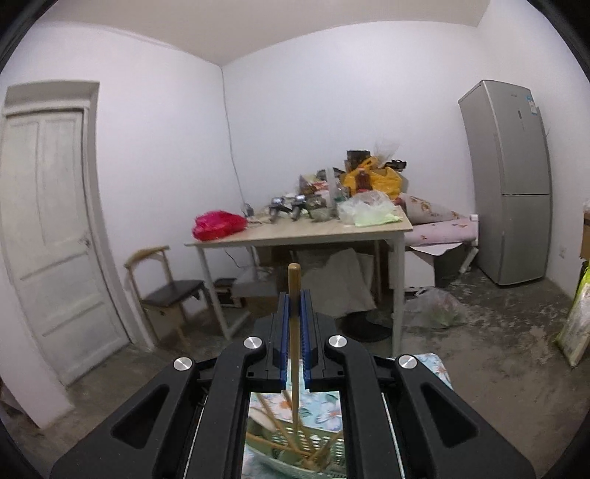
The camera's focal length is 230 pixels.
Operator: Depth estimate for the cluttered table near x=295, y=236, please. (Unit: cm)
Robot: 100.0 cm, roughly.
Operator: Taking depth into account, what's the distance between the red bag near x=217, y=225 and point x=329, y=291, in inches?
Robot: About 32.6 in.
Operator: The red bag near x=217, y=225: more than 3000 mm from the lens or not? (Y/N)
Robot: N
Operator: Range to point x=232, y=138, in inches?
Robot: Maybe 95.3 in.
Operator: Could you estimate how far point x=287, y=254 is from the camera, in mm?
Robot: Estimated at 2057 mm.
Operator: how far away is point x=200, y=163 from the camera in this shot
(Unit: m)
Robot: Depth: 2.007 m.
